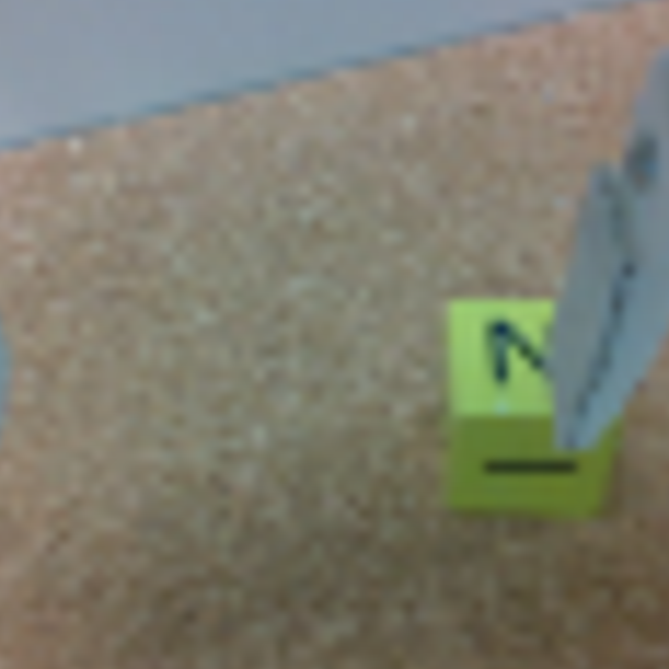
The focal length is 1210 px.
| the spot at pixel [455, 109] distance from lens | 38.7 cm. |
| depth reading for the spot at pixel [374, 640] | 25.7 cm. |
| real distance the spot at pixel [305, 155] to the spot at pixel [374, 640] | 16.7 cm. |
